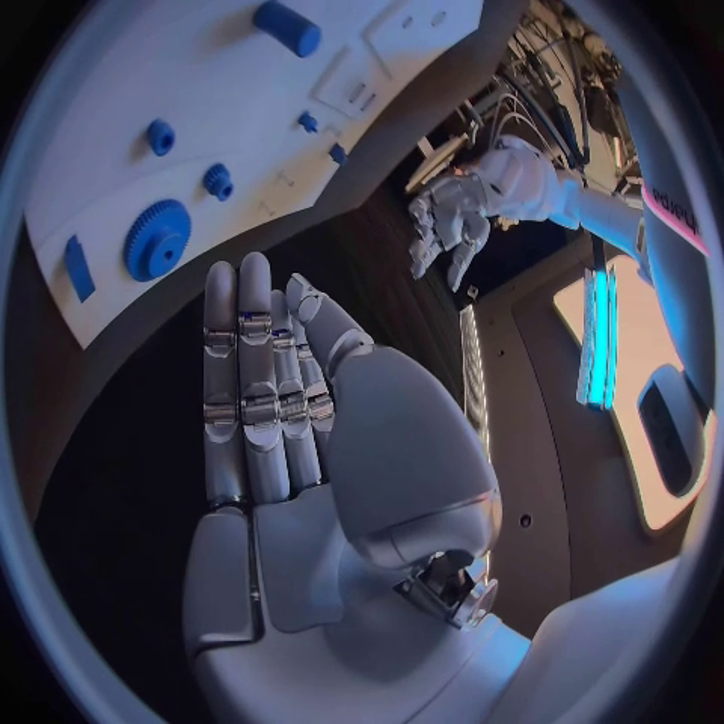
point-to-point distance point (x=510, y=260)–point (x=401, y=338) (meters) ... 2.5
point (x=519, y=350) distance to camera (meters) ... 1.7
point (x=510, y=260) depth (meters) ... 2.3
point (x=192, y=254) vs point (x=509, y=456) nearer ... point (x=192, y=254)
